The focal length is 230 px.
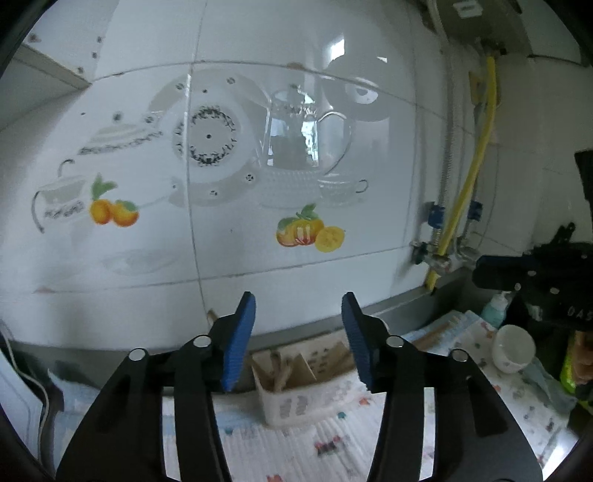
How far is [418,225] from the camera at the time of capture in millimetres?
379

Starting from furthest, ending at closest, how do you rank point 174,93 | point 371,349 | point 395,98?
1. point 395,98
2. point 174,93
3. point 371,349

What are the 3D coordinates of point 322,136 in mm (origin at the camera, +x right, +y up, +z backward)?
(29, 123, -253)

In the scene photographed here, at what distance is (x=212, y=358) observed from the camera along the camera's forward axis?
0.074 metres

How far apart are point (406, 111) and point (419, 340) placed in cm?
46.5

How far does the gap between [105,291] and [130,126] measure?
0.199 meters

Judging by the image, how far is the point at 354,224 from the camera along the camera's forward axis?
0.317m

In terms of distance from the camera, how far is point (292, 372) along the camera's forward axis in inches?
10.25

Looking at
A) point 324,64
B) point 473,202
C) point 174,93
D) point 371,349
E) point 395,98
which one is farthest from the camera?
point 473,202

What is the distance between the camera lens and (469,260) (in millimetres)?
396

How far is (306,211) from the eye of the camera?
0.280 m

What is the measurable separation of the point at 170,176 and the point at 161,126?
0.178 ft

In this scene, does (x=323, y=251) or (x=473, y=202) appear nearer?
(x=323, y=251)

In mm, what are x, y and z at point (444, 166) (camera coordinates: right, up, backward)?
(241, 121, -306)

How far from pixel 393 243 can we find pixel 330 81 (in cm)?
27.0

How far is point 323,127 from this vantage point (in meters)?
0.249

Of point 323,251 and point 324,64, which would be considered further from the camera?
point 323,251

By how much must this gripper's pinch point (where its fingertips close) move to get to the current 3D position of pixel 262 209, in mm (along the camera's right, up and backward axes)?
(-40, 70, -126)

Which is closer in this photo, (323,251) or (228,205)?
(228,205)

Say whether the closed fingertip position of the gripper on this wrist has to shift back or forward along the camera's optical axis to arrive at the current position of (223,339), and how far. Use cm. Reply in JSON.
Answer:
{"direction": "back", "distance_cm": 4.8}

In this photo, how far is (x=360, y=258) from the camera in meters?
0.344

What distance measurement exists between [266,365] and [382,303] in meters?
0.250

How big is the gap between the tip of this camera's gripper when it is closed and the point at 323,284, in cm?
20.8

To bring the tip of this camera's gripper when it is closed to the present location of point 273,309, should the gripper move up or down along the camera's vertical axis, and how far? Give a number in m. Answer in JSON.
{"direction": "down", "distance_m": 0.063}

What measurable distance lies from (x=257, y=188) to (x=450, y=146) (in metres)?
0.309

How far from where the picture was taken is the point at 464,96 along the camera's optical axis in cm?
32.9

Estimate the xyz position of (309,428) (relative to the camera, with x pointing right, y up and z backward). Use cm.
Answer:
(1.7, -28.8, -25.9)
